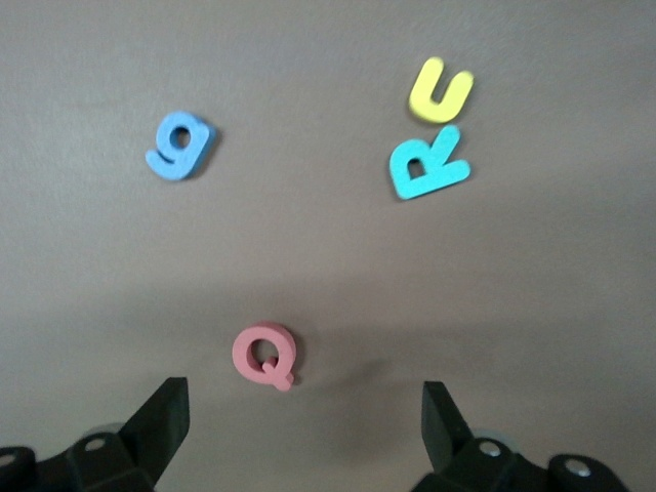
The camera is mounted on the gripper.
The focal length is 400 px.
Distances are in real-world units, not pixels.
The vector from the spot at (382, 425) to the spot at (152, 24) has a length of 23.4 centimeters.
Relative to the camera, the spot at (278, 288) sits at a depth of 20.7 centimeters.
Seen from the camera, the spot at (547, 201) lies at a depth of 18.6 centimeters.
